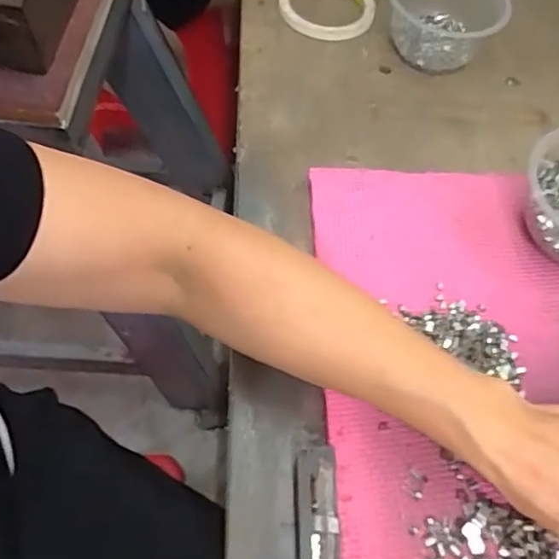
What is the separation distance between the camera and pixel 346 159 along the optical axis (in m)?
0.474

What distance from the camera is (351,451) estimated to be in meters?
0.355

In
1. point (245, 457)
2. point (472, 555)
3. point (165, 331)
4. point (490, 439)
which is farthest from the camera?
point (165, 331)

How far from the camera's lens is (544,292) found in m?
0.412

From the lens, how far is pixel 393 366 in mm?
309

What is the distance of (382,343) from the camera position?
315 millimetres

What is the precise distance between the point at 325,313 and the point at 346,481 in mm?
106

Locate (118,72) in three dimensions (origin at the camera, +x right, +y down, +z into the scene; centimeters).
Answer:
(-23.7, -31.0, 83.8)

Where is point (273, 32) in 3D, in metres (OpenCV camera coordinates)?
(-0.005, -0.242, 0.533)

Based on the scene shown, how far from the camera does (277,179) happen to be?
0.467m

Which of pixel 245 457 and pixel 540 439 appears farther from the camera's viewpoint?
pixel 245 457

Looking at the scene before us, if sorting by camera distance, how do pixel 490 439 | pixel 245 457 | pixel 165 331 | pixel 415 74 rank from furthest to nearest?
pixel 165 331 > pixel 415 74 > pixel 245 457 > pixel 490 439

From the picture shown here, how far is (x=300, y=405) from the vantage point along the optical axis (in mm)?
379

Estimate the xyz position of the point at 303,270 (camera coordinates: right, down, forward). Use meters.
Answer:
(0.015, -0.006, 0.326)

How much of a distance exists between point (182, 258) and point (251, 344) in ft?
0.215

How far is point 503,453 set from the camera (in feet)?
0.968

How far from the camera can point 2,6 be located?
484 millimetres

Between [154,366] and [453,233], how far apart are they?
2.128 ft

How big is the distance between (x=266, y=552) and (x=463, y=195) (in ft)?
0.962

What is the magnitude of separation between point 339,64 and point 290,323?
312mm

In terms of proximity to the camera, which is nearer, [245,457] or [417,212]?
[245,457]

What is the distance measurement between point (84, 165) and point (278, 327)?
135 mm

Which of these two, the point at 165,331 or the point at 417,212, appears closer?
the point at 417,212
